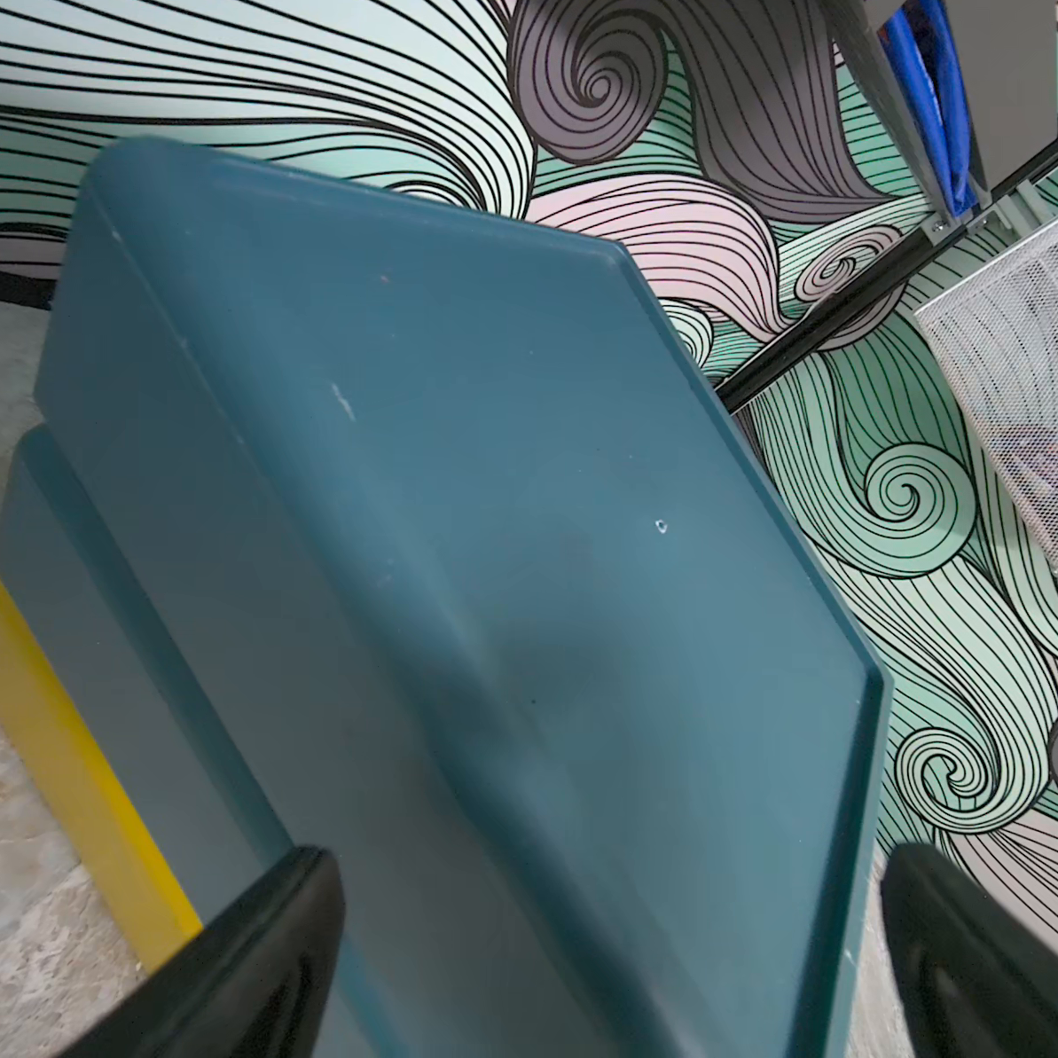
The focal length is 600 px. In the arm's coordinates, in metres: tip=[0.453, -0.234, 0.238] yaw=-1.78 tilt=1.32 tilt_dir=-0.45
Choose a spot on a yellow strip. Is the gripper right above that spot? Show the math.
Yellow strip: at (45, 727)
Spot straight below the gripper: (568, 883)
Gap right in the picture ≈ -0.086 m
Gap up in the picture ≈ 0.063 m
Picture right, in the arm's axes = (cos(yaw), sin(yaw)) = (cos(-1.78), sin(-1.78)) = (-0.208, -0.978)
Picture up, in the arm's axes = (-sin(yaw), cos(yaw)) = (0.978, -0.208)
Move = gap right · picture right + gap up · picture up = -0.086 · (-0.208, -0.978) + 0.063 · (0.978, -0.208) = (0.080, 0.071) m
Target = tip + move = (0.453, -0.234) + (0.080, 0.071) = (0.533, -0.163) m
Length of the move = √(0.080² + 0.071²) = 0.107 m
Lined up (within 0.02 m)? 0.107 ≥ 0.02, so no
